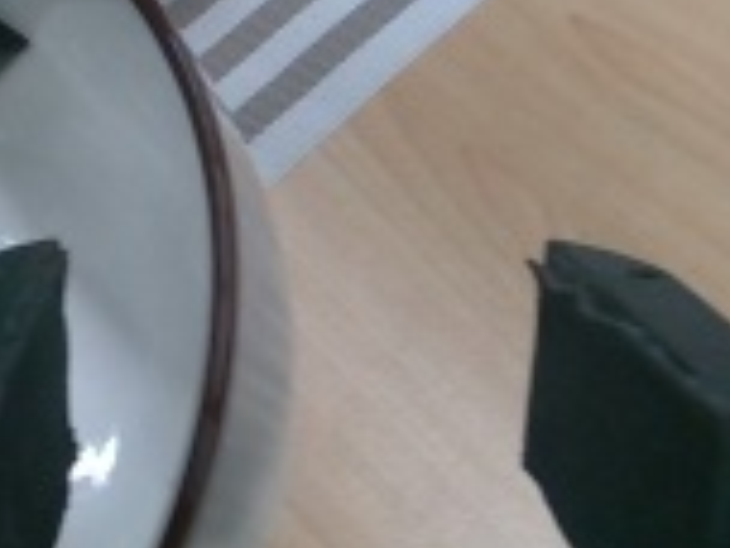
- I'm trying to figure out if pixel column 497, row 31 or pixel column 525, row 334 is closer to the camera. Which?
- Pixel column 525, row 334
- I'm trying to figure out if pixel column 261, row 141 or pixel column 108, row 161 is closer to the camera. Which?
- Pixel column 108, row 161
- I'm trying to figure out if pixel column 88, row 112 or pixel column 401, row 21 is closer to the camera. Which?
- Pixel column 88, row 112
- Camera-to-pixel column 439, row 435 range? Give it in mm.
- 257 millimetres
- Calculate the distance from pixel column 108, row 161 to pixel column 261, row 141. Give it in mm.
- 157 millimetres
- Calculate the distance from pixel column 439, row 435 to pixel column 497, row 31. Give it in mm.
- 123 millimetres
- Can you estimate how far pixel column 525, row 334 is from pixel column 88, row 112? Give it in mm.
- 157 millimetres
